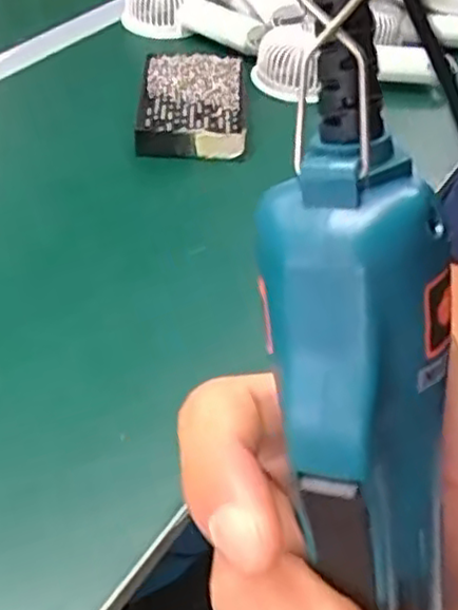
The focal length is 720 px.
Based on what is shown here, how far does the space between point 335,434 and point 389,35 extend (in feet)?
2.146

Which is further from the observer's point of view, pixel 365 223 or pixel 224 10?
pixel 224 10

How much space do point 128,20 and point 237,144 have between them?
0.857 feet

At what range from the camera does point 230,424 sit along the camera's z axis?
15.2 cm

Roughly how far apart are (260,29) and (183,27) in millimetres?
94

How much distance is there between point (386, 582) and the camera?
0.504ft

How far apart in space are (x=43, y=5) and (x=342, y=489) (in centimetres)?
121.3

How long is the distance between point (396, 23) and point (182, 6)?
0.212 meters

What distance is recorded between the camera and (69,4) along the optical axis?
127.1cm

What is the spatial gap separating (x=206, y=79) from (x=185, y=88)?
22 millimetres

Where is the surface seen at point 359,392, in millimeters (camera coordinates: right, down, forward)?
(23, 16, 129)

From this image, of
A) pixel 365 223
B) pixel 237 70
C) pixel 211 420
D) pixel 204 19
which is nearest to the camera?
pixel 365 223

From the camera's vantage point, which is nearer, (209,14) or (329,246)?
(329,246)

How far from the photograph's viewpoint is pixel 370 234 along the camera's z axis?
12.5 cm

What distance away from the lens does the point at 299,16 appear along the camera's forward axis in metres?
0.700

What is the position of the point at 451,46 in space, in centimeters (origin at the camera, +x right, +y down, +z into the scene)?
(22.4, -26.0, 73.1)

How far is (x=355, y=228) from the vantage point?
12.5 cm

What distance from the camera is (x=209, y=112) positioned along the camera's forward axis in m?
0.610

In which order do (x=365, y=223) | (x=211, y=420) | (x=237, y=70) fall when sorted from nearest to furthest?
(x=365, y=223) → (x=211, y=420) → (x=237, y=70)

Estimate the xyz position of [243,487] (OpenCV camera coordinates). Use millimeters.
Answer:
(3, 35, 137)

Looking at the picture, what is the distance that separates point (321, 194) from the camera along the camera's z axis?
0.125 m

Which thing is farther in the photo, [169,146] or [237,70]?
[237,70]

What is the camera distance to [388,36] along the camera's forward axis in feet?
2.312
